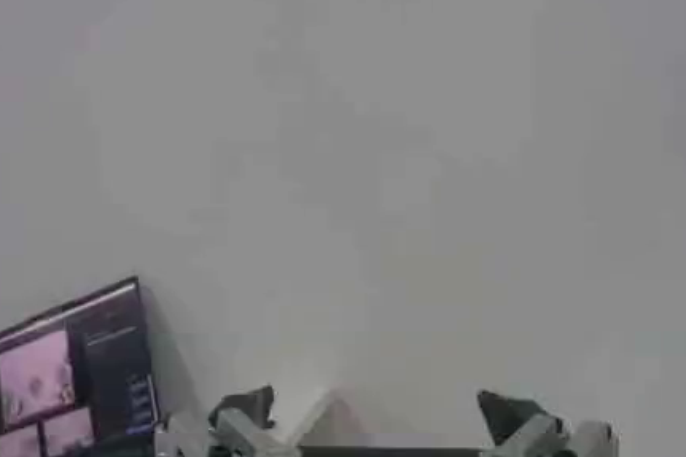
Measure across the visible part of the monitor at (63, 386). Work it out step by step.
Real size ≈ 24.7 cm
Edges: (43, 312), (83, 456)
Size in pixels = √((83 - 43)² + (456 - 312)²) = 149 px
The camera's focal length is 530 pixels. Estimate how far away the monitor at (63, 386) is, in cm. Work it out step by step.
Distance from the camera = focal length · real size / size in pixels = 530 · 24.7 / 149 = 87.9 cm
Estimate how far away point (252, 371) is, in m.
0.777
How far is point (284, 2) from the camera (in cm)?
69.6
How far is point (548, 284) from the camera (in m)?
0.637
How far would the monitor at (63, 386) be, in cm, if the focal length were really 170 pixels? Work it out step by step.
Distance from the camera = focal length · real size / size in pixels = 170 · 24.7 / 149 = 28.2 cm
